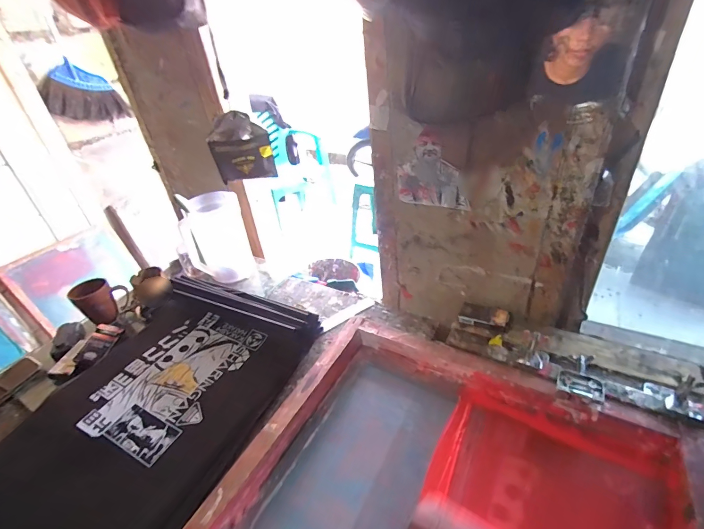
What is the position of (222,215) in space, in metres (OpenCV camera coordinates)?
(-0.334, -0.126, 0.905)

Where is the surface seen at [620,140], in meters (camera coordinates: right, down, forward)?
(0.435, -0.200, 0.567)

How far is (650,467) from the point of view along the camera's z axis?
18.98 inches

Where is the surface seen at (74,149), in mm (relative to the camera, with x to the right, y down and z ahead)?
(-1489, -616, 1876)

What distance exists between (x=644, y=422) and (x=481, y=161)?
18.06 inches

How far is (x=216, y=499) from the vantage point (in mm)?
464

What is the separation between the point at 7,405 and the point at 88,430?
0.26 meters

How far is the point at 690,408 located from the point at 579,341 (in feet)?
0.61

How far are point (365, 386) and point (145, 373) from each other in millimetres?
431

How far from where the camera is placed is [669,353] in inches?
28.23

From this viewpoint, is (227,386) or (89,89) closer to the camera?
(227,386)

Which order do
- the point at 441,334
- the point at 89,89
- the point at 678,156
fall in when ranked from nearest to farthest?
the point at 441,334, the point at 678,156, the point at 89,89

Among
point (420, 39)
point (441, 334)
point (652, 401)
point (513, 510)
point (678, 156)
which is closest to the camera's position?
point (420, 39)

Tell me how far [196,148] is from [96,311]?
582 mm

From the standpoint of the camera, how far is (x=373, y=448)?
1.759 feet

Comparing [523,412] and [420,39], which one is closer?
[420,39]

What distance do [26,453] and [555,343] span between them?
952 millimetres

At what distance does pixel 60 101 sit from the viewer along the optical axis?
65.38 inches

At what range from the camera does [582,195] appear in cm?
56.1

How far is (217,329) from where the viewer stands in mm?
764

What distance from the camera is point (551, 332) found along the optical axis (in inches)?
27.35

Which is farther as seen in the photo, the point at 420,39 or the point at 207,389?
the point at 207,389

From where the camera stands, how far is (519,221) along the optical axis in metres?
0.63
